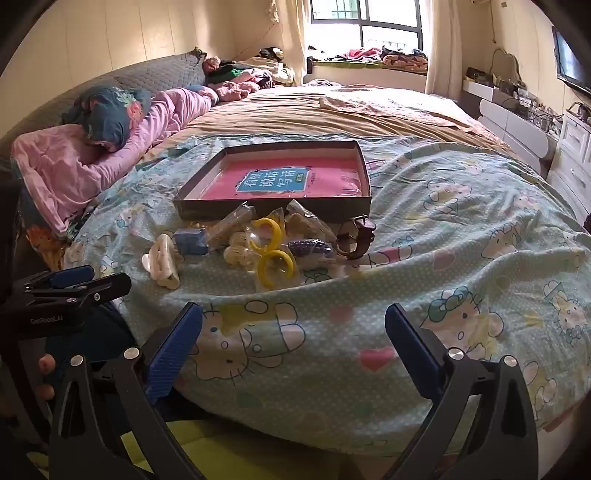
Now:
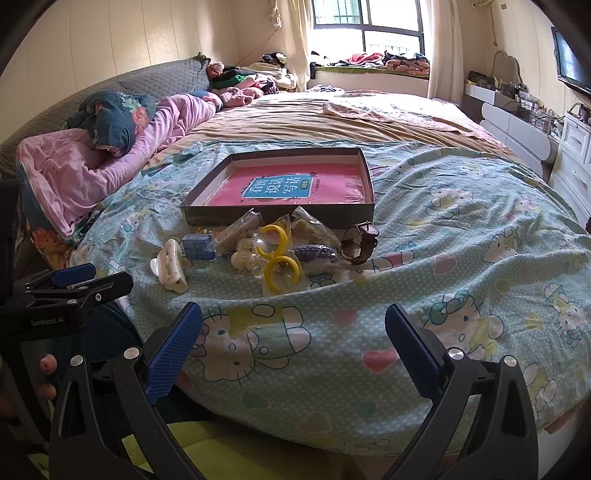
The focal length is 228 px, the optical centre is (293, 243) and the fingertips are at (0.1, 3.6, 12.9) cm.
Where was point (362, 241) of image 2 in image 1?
[358, 235]
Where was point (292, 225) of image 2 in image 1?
[286, 218]
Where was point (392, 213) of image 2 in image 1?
[390, 208]
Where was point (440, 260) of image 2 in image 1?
[438, 255]
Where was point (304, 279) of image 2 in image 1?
[299, 275]
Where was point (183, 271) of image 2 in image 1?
[175, 267]
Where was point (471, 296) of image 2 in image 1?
[471, 293]
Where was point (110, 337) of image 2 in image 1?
[103, 334]
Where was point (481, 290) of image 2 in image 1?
[480, 287]
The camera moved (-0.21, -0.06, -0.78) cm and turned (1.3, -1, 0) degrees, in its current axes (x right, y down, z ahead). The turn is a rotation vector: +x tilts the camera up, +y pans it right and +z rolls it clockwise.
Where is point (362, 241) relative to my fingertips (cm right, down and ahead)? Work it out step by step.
In image 1: (358, 235)
Lens distortion: small
Corrected for the turn = (358, 235) rotated by (-1.3, 1, 0) degrees = (362, 240)
Shift in y = 240 - 241 = -1 px, too small to triangulate
Estimated depth: about 21.0 cm
Right of the camera = (x - centre x) * depth / focal length = (362 - 293) * 21.0 / 228 = 6.4 cm
Down from the camera = (y - centre y) * depth / focal length = (241 - 243) * 21.0 / 228 = -0.2 cm
From the fingertips = (right, down, depth) - fingertips = (6.4, -0.2, 21.0) - (0.1, 3.6, 12.9) = (6.3, -3.8, 8.1) cm
If I closed now, would that point be between the fingertips? no
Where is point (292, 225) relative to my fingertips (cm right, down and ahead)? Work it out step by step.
In image 1: (286, 218)
Lens distortion: small
Corrected for the turn = (286, 218) rotated by (-1.3, 1, 0) degrees = (290, 223)
Shift in x = 290 - 292 = -2 px, too small to triangulate
Estimated depth: about 28.3 cm
Right of the camera = (x - centre x) * depth / focal length = (292 - 293) * 28.3 / 228 = -0.1 cm
Down from the camera = (y - centre y) * depth / focal length = (225 - 243) * 28.3 / 228 = -2.2 cm
From the fingertips = (right, down, depth) - fingertips = (-0.1, -2.2, 28.3) - (0.1, 3.6, 12.9) = (-0.2, -5.8, 15.4) cm
If I closed now, would that point be between the fingertips? no
